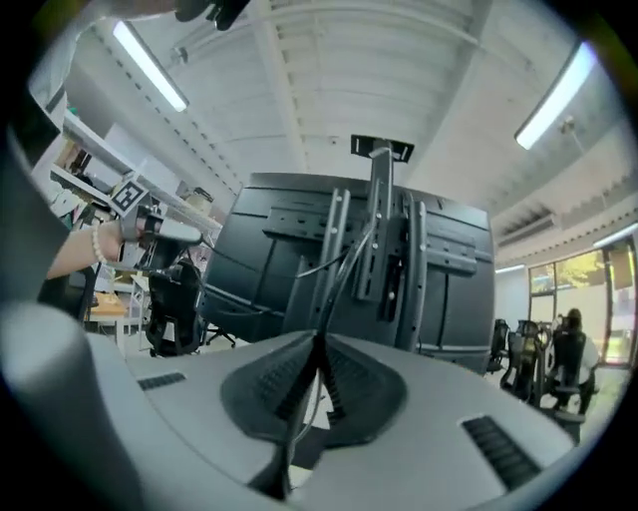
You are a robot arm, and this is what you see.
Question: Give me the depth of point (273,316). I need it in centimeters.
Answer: 44.5 centimeters

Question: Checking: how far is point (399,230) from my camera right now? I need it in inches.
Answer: 15.4 inches

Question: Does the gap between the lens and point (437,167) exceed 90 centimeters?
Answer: yes

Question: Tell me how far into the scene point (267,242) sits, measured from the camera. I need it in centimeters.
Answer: 53.0 centimeters

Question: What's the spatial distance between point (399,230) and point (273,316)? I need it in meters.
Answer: 0.457 meters

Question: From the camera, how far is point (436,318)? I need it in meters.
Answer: 0.382 meters

